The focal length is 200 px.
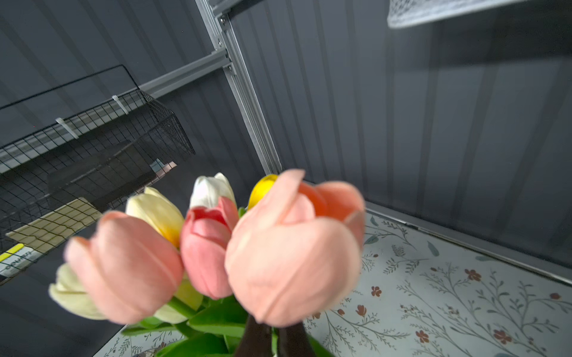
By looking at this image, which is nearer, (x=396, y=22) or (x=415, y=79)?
(x=396, y=22)

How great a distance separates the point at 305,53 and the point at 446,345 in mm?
465

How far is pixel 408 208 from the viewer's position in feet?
1.37

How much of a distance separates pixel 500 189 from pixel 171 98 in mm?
612

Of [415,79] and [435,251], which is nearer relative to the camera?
[415,79]

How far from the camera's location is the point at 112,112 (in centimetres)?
38.2

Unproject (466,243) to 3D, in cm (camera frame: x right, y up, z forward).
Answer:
(33.2, -11.2, 35.1)

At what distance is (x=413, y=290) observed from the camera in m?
0.32

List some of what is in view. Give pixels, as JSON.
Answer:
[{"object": "coral-pink tulip", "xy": [294, 257]}]

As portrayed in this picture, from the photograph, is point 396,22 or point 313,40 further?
point 313,40

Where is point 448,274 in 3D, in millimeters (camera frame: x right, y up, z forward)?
(278, -150, 324)

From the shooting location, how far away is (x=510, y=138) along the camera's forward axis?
0.828ft

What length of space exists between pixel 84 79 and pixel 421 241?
0.67 m

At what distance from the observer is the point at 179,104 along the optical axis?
46.6cm

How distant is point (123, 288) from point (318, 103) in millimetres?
404

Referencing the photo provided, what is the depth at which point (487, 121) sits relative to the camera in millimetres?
259

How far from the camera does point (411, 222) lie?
0.41 meters

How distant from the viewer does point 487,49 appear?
0.715ft
